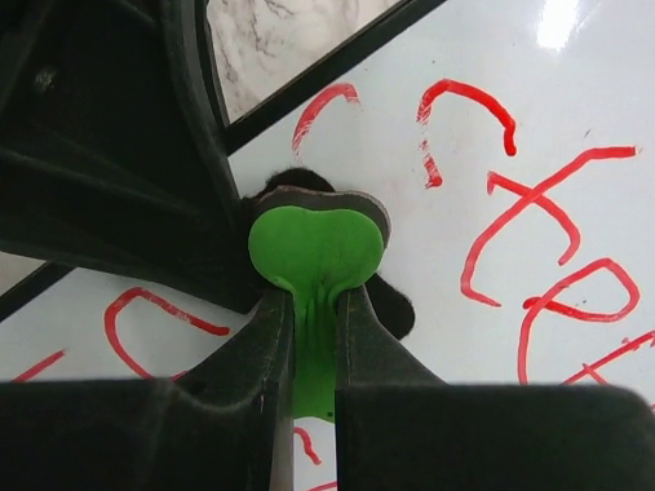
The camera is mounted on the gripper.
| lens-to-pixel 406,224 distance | 15.6 centimeters. |
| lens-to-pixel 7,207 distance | 11.9 centimeters. |
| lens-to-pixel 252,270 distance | 14.5 centimeters. |
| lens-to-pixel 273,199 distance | 12.8 centimeters. |
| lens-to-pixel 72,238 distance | 12.8 centimeters. |
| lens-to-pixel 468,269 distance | 16.4 centimeters. |
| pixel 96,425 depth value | 3.7 centimeters. |
